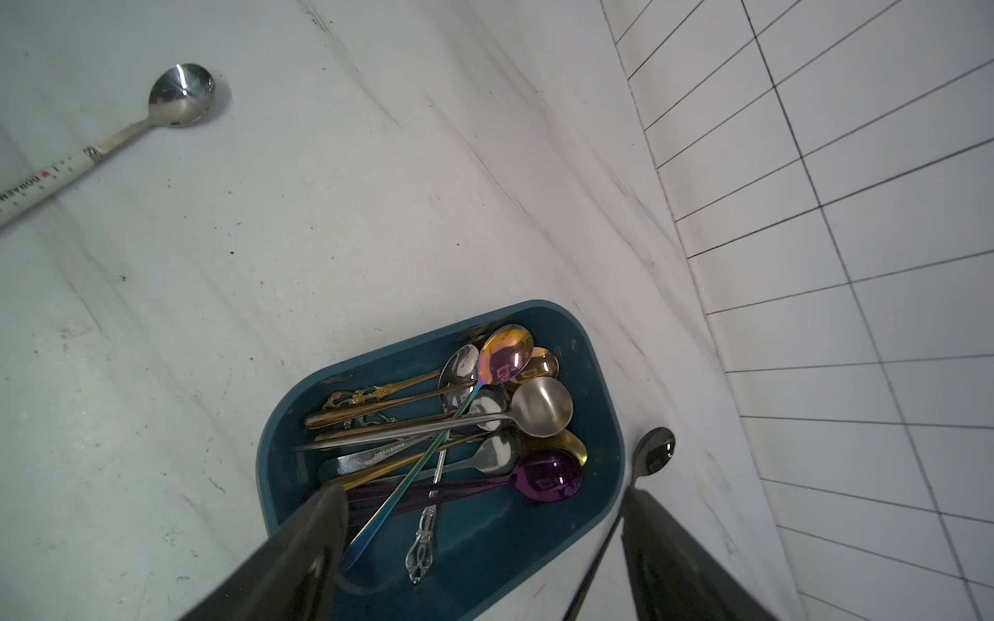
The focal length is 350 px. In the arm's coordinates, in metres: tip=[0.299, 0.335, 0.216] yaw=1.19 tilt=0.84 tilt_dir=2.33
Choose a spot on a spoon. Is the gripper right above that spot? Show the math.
Spoon: at (181, 98)
Where the gripper would land: (375, 450)
Offset right in the picture ≈ -0.161 m
Offset up in the picture ≈ 0.234 m
Picture right, in the arm's axes = (cos(yaw), sin(yaw)) = (cos(1.19), sin(1.19)) = (0.372, 0.928)
Picture up, in the arm's axes = (-sin(yaw), cos(yaw)) = (-0.928, 0.372)
Move = offset right × picture right + offset up × picture up = -0.161 × (0.372, 0.928) + 0.234 × (-0.928, 0.372) = (-0.277, -0.062) m
Target = tip + move = (0.299, 0.335) + (-0.277, -0.062) = (0.022, 0.273) m
Distance to move = √((-0.277)² + (-0.062)²) = 0.284 m
Lined up (within 0.02 m)? 0.284 ≥ 0.02, so no
